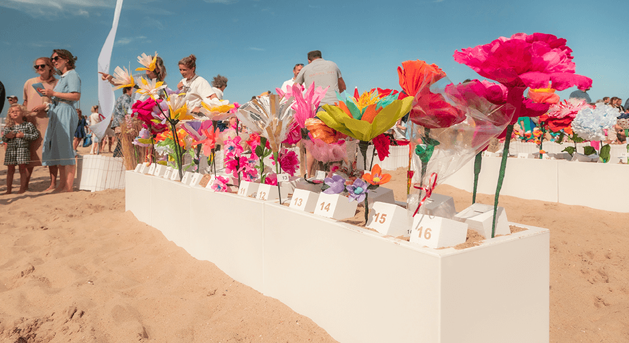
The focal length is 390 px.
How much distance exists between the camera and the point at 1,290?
221cm

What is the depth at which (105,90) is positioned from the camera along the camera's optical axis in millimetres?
4758

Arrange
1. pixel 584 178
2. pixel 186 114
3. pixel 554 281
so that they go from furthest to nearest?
pixel 584 178
pixel 186 114
pixel 554 281

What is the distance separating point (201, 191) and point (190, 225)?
0.31 m

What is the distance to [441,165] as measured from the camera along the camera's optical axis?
1.34m

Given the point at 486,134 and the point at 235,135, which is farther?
the point at 235,135

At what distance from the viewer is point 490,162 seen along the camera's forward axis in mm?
5281

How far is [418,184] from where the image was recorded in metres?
1.40

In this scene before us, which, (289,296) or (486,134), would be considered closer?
(486,134)

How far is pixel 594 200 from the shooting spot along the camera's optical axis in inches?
164

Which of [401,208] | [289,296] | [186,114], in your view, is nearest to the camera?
[401,208]

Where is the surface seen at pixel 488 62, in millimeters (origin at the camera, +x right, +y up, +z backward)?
(520, 325, -1178)

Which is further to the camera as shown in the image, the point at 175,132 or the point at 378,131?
the point at 175,132

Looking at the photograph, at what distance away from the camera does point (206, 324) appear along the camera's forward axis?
170 cm

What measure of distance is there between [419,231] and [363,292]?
0.31 metres

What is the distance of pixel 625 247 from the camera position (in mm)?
2859

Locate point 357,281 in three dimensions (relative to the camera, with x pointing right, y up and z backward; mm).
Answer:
(154, -391, -1409)

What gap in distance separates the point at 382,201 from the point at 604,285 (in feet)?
4.76

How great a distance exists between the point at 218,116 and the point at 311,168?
51.8 inches

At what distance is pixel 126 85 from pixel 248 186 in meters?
1.48

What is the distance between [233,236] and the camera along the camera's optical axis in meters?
2.19

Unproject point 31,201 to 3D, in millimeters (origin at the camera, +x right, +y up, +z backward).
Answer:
(-3346, -352, -4672)

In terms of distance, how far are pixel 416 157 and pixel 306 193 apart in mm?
560
